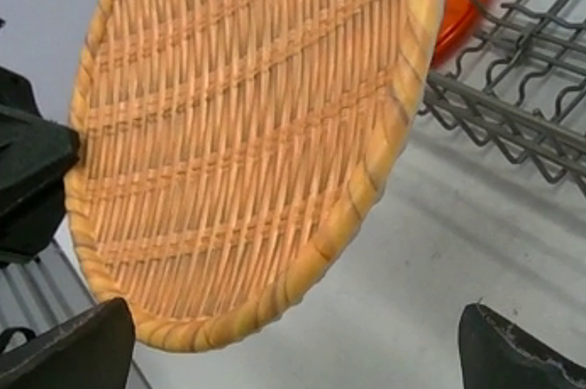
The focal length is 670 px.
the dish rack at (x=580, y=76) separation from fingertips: 12.6 inches
